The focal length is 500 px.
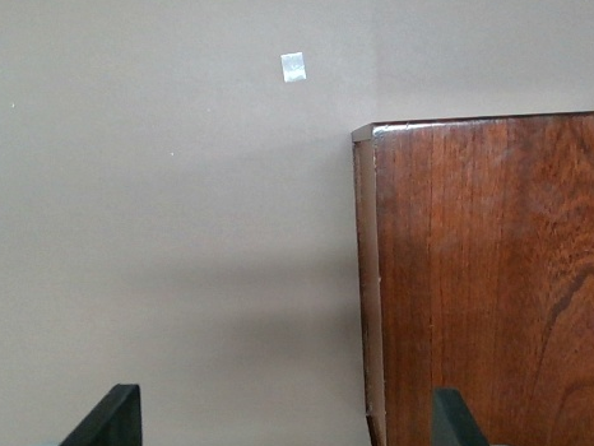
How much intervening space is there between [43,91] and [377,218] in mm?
413

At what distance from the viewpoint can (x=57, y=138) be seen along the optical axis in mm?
556

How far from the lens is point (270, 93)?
1.776 ft

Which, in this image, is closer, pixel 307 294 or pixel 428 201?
pixel 428 201

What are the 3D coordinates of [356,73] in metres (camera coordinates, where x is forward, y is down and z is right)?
(0.535, -0.164, 0.065)

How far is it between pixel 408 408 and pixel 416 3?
16.11 inches

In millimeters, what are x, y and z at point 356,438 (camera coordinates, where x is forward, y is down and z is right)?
(599, 261, 72)

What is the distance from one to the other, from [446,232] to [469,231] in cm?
1.7

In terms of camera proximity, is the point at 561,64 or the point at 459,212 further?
the point at 561,64

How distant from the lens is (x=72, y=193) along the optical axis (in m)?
0.565

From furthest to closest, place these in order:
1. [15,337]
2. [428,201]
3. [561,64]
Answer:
[15,337] → [561,64] → [428,201]

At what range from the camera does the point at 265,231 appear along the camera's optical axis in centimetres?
56.4

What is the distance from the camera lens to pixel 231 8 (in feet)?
1.734

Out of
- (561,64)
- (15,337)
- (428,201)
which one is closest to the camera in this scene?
(428,201)

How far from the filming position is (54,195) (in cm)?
56.6

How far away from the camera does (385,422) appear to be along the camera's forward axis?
377 mm

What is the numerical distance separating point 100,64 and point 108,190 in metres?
0.138

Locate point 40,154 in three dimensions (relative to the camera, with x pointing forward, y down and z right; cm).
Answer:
(55.9, -7.6, -28.6)

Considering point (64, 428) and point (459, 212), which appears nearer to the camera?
point (459, 212)

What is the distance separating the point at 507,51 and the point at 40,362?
0.644 metres

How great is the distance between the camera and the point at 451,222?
35.2cm

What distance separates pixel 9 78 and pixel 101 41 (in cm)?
11.0

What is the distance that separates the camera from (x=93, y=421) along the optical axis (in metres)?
0.131
